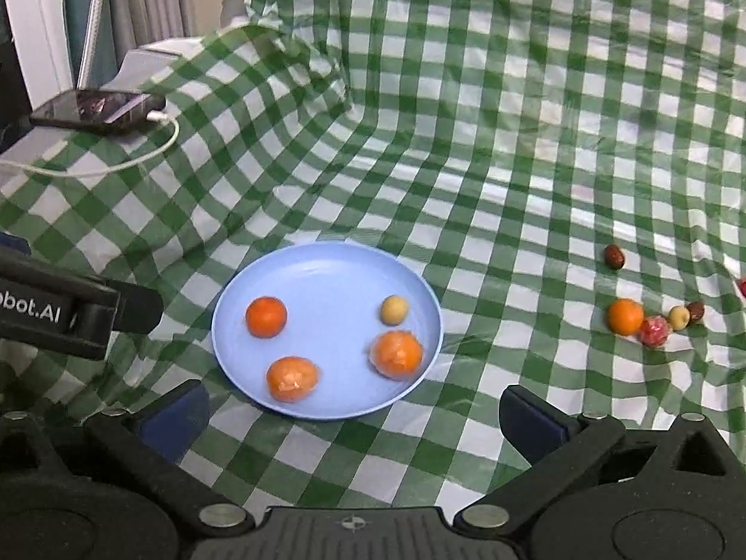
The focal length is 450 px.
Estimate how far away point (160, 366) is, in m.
0.354
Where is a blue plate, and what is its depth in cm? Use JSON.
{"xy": [330, 287], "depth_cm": 43.9}
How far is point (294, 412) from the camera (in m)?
0.318
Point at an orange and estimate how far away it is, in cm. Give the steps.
Position in the image: (264, 314)
Opposite edges: (245, 317), (286, 317)
Size in pixels = 286 − 245 = 41 px
True size ≈ 3.7 cm
Distance from the camera = focal length × true size ÷ size in pixels = 450 × 3.7 ÷ 41 = 40.6 cm
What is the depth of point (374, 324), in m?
0.408
